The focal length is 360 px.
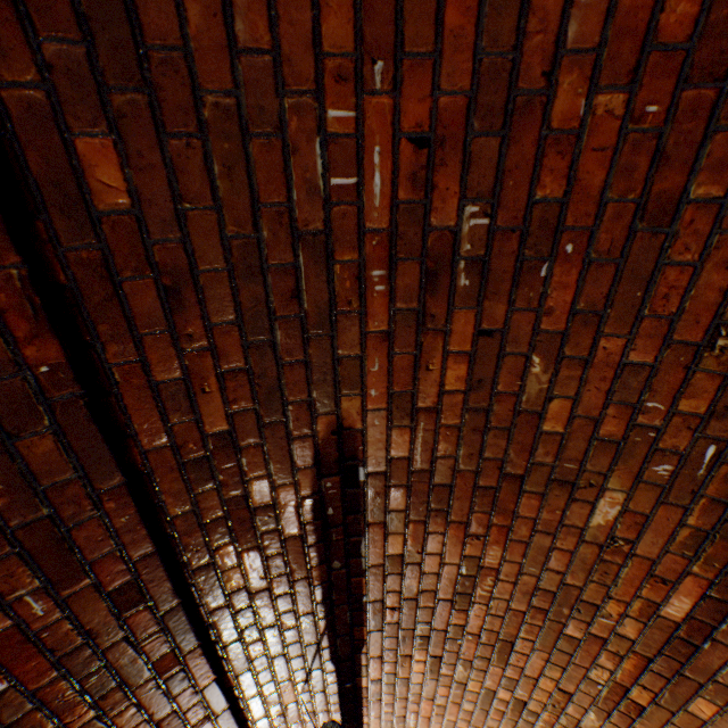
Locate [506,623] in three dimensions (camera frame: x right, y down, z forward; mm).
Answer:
(777, 1415, 1981)

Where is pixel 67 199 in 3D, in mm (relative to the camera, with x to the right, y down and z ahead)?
(-669, -371, 822)

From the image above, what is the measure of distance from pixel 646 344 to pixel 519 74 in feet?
2.76

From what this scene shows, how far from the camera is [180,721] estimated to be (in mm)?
1634

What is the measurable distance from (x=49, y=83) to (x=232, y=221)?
0.41m

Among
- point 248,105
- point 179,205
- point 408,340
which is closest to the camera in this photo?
point 248,105

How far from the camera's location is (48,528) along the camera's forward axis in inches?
38.5

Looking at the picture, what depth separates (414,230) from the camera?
3.42 ft

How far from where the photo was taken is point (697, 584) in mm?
1438

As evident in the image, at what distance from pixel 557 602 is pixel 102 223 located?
7.75ft

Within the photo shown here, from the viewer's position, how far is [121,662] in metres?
1.30

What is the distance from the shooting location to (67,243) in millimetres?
856

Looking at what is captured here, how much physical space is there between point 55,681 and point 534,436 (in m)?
1.81

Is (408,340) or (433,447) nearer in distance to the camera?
(408,340)

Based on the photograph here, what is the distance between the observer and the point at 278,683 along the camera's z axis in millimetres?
2148

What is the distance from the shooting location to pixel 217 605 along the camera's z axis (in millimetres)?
1629

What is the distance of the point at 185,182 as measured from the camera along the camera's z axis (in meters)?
0.89

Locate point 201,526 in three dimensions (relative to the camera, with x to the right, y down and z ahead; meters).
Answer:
(-0.62, 0.62, 1.39)

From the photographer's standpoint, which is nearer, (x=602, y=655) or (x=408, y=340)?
(x=408, y=340)

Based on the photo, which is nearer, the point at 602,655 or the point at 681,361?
the point at 681,361

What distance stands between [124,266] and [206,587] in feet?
4.44

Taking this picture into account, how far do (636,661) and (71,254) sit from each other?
110 inches

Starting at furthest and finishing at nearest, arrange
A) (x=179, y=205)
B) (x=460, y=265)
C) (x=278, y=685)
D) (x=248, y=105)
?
(x=278, y=685), (x=460, y=265), (x=179, y=205), (x=248, y=105)
